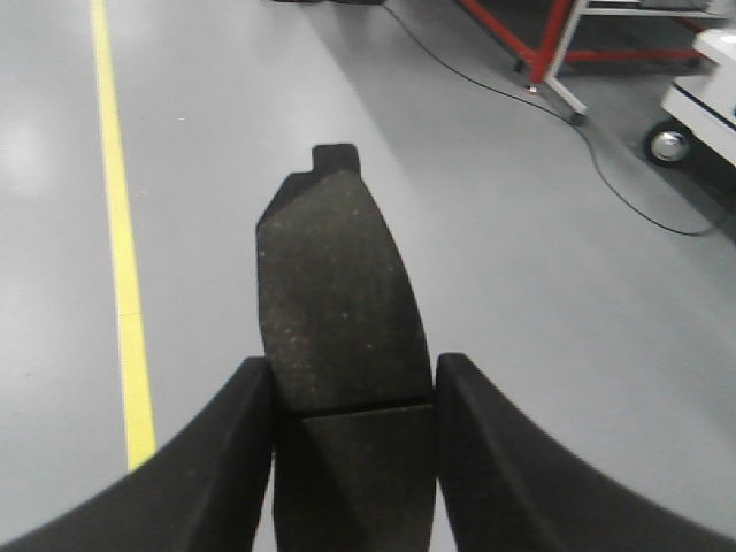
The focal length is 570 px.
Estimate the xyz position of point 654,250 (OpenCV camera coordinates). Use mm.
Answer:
(1042, -6, 1986)

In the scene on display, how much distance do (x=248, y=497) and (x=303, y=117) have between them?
225.1 centimetres

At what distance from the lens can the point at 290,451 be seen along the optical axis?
0.127 meters

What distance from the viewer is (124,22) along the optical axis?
2636 mm

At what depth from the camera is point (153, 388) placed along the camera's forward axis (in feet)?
4.316

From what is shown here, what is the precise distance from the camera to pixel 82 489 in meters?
1.132

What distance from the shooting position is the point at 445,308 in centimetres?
164.5

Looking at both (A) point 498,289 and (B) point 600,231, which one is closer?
(A) point 498,289

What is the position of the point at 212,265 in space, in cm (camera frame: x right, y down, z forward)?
(-40.7, 3.8, 161.6)

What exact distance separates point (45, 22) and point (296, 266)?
9.601ft

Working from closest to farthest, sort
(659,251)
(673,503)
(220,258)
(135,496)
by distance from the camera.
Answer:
(135,496) → (673,503) → (220,258) → (659,251)

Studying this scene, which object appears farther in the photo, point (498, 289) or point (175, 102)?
point (175, 102)

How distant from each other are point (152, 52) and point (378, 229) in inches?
104.21

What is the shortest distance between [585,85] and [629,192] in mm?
880

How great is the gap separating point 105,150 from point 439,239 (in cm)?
116.7

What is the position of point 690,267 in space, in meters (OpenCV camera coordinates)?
(1.139, 0.052, 1.941)

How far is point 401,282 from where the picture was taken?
126mm

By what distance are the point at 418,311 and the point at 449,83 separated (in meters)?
2.719

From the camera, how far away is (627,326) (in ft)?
5.581

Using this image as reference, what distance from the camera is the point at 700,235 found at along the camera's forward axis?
208.0 centimetres

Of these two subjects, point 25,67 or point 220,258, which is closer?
point 220,258

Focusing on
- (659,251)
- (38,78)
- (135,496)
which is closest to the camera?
(135,496)

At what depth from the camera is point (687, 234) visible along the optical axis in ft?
6.816
